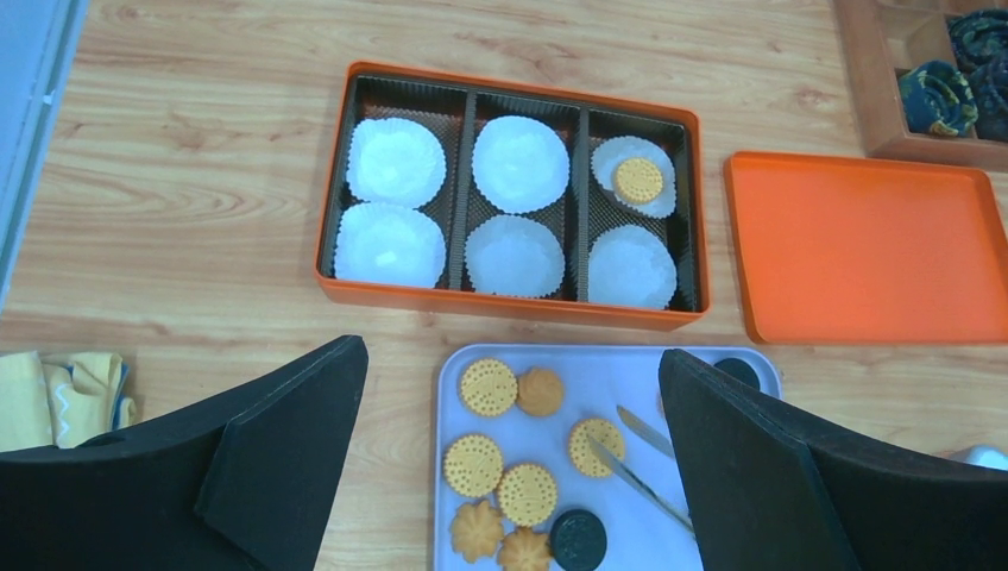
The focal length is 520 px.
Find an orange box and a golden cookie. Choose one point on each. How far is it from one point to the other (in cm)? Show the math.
Orange box: at (449, 101), depth ~ 46.5 cm
Golden cookie: at (473, 458), depth ~ 40.3 cm
Offset in the image plane ~ 30.4 cm
Depth offset = 46.5 - 40.3 = 6.2 cm
Distance = sqrt(offset in the image plane**2 + depth offset**2) = sqrt(30.4**2 + 6.2**2) = 31.0 cm
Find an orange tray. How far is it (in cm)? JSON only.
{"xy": [873, 244], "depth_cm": 53.8}
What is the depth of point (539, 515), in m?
0.399
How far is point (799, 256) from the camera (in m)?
0.519
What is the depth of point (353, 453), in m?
0.401
